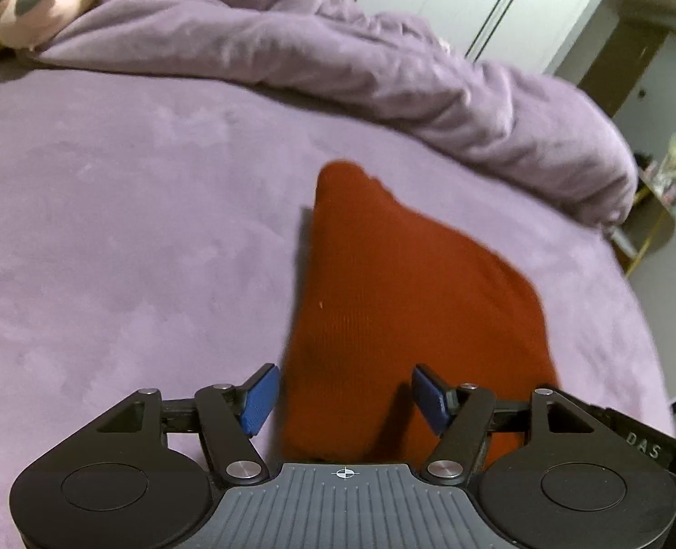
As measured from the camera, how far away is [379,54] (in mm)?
467

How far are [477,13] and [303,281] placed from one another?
6.830ft

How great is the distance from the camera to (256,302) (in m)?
0.244

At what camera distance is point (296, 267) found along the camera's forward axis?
27.9 centimetres

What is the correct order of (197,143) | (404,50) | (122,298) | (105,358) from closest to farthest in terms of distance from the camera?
1. (105,358)
2. (122,298)
3. (197,143)
4. (404,50)

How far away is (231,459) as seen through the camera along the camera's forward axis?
0.207 ft

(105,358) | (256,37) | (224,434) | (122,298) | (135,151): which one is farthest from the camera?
(256,37)

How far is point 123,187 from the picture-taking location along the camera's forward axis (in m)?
0.269

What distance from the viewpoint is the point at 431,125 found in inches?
20.81

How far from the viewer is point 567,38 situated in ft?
4.357

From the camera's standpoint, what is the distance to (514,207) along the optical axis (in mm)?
519

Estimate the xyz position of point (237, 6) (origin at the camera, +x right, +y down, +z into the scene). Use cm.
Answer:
(-20.2, -54.0, 50.5)

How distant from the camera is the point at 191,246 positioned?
257 millimetres

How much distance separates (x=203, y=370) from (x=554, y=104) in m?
0.734

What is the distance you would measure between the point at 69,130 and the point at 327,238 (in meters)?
0.361

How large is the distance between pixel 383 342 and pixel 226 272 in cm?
13.7

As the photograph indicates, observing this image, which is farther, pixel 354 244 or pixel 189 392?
pixel 354 244

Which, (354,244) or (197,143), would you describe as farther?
(197,143)

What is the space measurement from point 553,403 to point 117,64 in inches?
26.21

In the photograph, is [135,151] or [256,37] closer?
[135,151]

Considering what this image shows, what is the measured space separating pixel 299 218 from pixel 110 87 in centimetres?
39.3

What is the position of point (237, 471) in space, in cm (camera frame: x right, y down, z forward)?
(-2.1, 4.0, 5.9)

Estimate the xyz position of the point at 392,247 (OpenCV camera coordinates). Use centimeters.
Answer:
(3.8, -1.9, 23.2)
